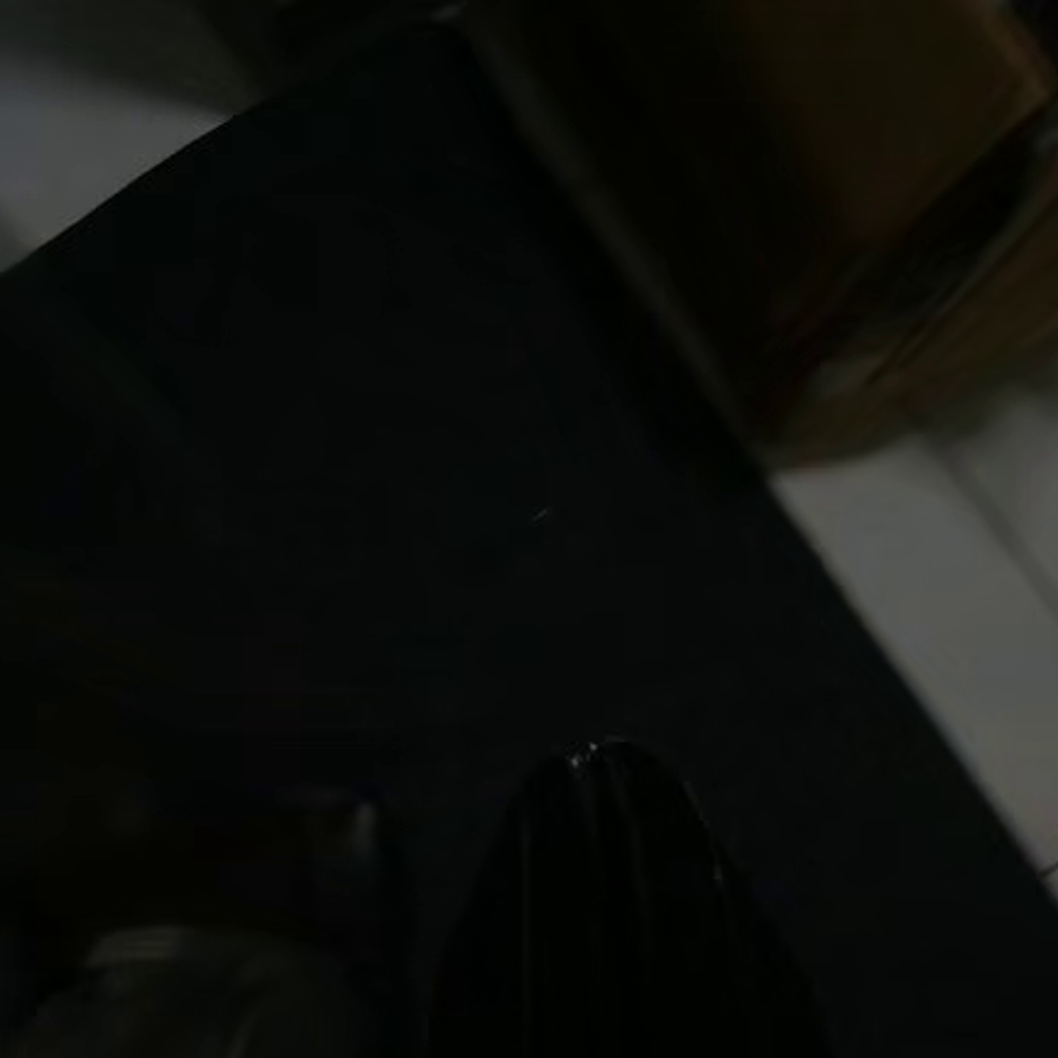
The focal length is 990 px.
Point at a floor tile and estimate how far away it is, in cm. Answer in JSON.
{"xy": [939, 591], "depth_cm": 65.5}
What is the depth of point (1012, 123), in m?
0.327
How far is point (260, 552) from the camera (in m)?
0.648
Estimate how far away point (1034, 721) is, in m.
0.644
